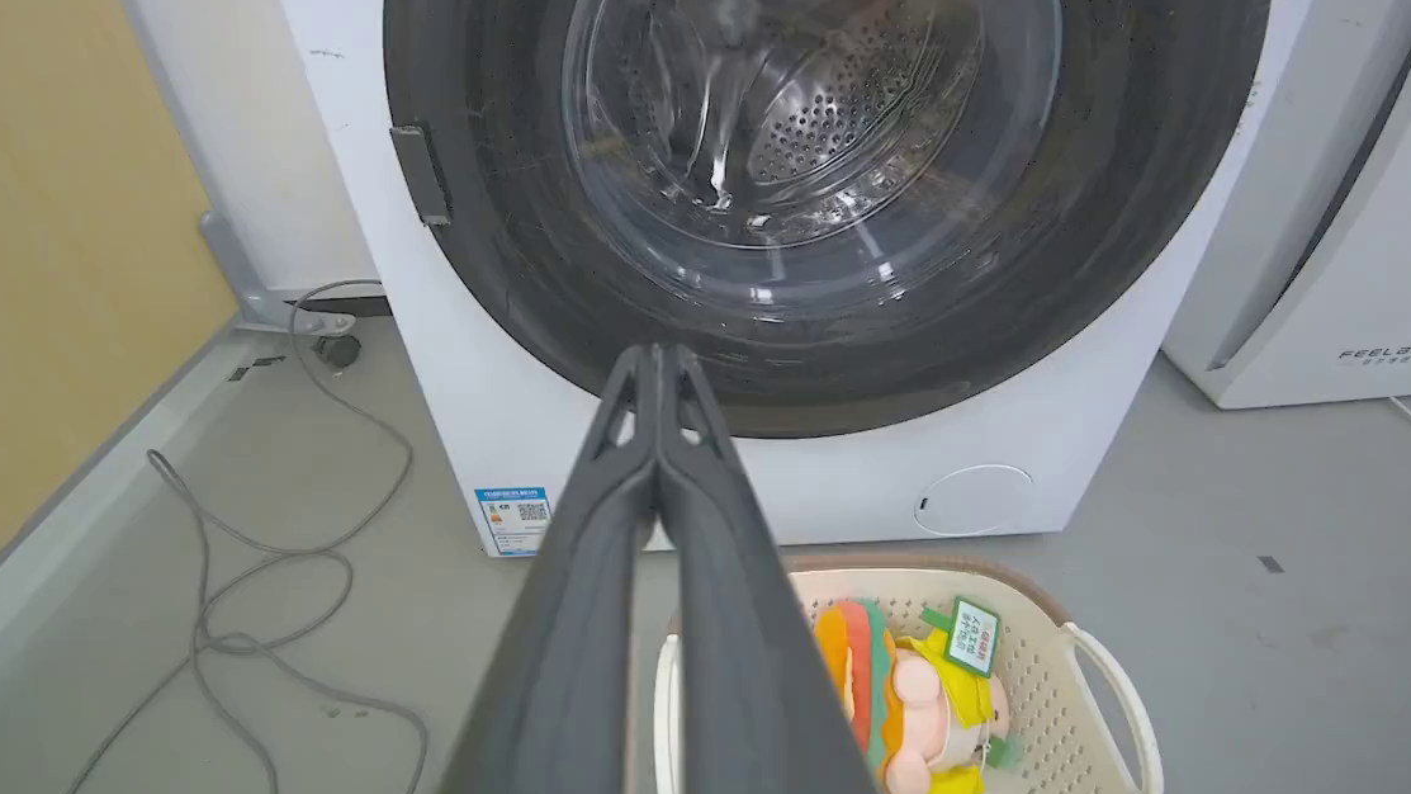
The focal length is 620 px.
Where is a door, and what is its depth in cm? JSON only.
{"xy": [474, 78], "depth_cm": 35.4}
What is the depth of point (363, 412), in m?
0.912
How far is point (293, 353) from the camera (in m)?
1.051
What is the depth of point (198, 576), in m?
0.704
